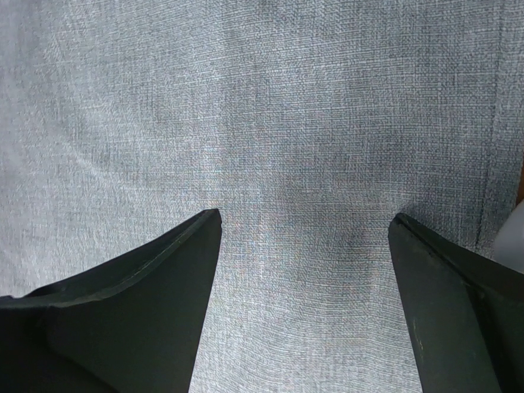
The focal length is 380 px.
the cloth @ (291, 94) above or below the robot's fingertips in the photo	Above.
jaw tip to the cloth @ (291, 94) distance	0.05m.
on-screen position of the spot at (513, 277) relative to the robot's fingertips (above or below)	Below.
